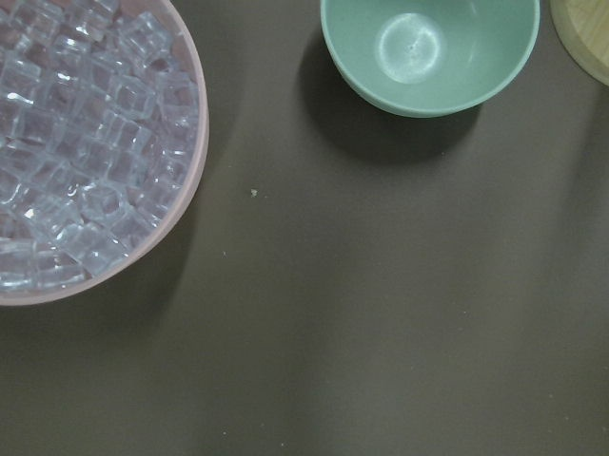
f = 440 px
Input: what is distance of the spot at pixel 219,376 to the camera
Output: 12.3 inches.
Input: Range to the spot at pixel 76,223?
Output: 10.2 inches.
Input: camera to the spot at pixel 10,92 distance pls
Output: 11.0 inches.
